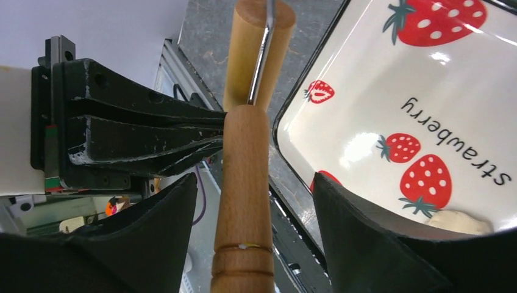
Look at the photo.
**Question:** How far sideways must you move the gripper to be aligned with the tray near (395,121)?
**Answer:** 6 in to the right

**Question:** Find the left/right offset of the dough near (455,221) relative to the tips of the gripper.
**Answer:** 7 in to the right

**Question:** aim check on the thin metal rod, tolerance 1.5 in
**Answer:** no

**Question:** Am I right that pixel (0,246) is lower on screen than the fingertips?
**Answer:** yes

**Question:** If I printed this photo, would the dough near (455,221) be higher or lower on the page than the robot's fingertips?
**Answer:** lower

